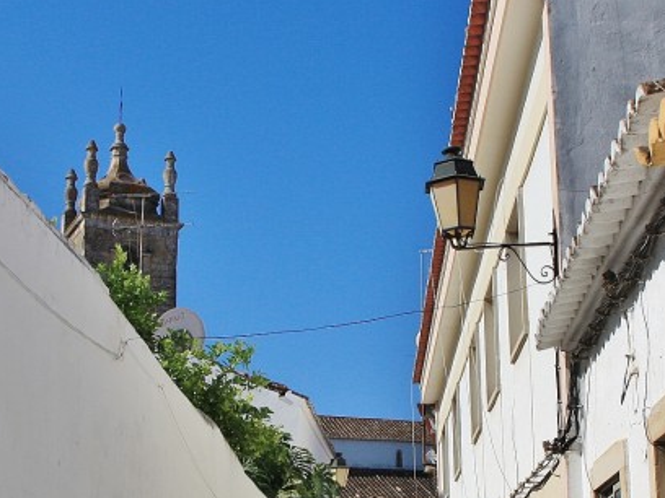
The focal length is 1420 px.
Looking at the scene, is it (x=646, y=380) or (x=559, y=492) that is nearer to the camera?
(x=646, y=380)

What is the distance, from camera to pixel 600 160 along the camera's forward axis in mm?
9007

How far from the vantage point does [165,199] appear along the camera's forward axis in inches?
1324

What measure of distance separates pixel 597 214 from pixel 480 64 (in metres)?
4.60

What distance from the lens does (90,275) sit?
7.24m

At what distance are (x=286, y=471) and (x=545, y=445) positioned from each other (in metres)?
8.45

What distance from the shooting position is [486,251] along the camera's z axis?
13.5m

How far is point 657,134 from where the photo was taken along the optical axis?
4.94m

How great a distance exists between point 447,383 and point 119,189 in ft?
44.7

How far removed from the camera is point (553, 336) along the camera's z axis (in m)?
8.26

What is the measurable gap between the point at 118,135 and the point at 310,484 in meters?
18.0

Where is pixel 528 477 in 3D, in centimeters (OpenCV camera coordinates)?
(144, 167, 1034)

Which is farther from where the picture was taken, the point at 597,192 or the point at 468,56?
the point at 468,56

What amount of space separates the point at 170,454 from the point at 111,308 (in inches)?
78.1

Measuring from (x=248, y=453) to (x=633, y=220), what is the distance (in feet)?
32.5

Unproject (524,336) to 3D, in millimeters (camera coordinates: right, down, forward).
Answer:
(1447, 662, 10767)

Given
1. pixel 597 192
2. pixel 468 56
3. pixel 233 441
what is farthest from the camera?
pixel 233 441

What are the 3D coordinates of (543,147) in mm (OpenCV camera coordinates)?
(1448, -693, 9893)

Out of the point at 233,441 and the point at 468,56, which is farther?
the point at 233,441

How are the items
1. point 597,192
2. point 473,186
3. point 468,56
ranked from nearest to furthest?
1. point 597,192
2. point 473,186
3. point 468,56

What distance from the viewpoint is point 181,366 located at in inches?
538

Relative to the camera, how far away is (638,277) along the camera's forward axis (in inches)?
268

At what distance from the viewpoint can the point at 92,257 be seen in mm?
29882
